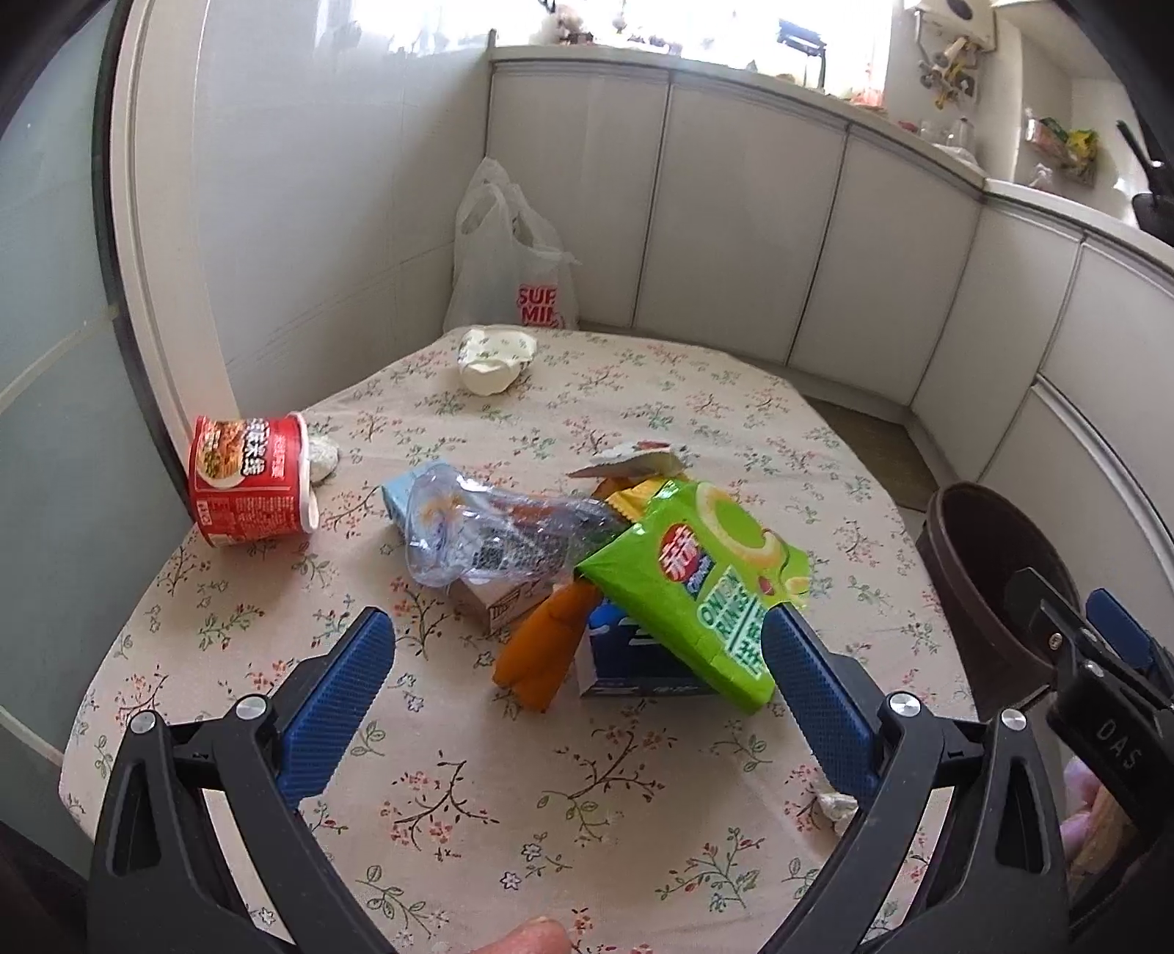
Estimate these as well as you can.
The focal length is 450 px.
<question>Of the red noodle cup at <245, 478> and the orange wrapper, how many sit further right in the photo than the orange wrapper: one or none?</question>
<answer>None</answer>
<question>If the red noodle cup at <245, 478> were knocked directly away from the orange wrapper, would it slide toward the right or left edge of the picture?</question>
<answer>Left</answer>
